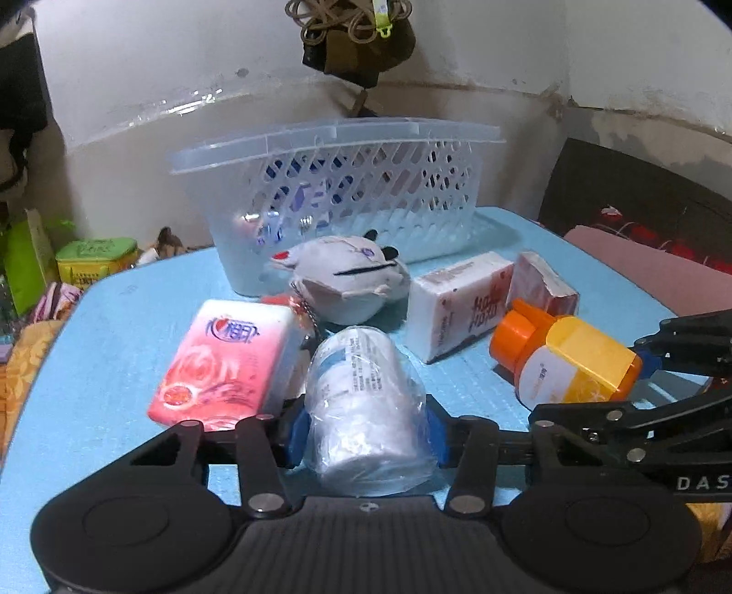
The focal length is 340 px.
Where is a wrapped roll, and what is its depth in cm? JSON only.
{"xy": [366, 411], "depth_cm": 11.8}
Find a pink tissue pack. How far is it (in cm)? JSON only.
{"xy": [229, 361], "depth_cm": 14.5}
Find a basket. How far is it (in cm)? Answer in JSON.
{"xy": [339, 137], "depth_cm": 20.3}
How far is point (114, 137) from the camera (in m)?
0.70
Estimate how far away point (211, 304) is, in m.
0.17
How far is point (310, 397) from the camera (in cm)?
13.7
